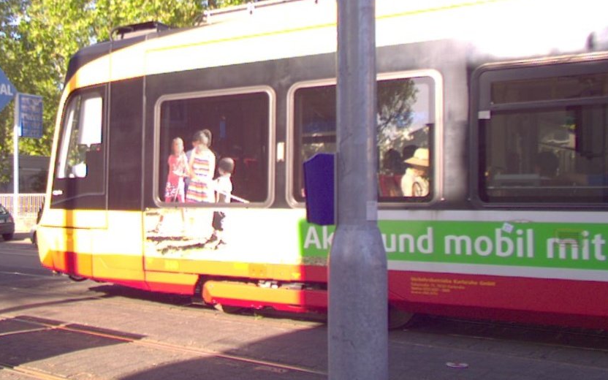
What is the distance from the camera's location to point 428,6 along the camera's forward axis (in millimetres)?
7139

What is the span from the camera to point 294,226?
7.59m

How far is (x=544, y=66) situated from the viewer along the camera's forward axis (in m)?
6.65

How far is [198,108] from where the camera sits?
8.09m

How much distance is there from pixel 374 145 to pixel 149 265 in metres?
6.78

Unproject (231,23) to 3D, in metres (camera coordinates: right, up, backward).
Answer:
(-0.81, 1.79, -8.05)

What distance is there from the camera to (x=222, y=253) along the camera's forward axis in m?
7.88

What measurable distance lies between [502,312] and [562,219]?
3.08 ft

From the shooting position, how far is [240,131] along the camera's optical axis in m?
7.94

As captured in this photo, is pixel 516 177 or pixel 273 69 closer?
pixel 516 177

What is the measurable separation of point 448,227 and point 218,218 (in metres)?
2.41

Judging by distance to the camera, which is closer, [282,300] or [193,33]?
[282,300]

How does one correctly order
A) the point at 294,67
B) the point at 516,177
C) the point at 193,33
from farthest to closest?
the point at 193,33
the point at 294,67
the point at 516,177

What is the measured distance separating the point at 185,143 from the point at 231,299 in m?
1.82

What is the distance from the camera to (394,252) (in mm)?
7175

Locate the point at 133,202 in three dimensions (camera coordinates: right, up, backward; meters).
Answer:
(-2.06, -0.15, -8.59)

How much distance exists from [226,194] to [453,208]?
7.71ft

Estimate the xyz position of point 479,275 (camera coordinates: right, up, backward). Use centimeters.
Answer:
(151, -74, -689)

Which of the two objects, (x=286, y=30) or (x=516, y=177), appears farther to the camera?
(x=286, y=30)

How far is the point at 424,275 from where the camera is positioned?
7.08 meters

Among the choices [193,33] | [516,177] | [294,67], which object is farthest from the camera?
[193,33]

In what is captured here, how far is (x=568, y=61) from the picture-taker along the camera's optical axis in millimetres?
6651

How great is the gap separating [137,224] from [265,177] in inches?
70.9
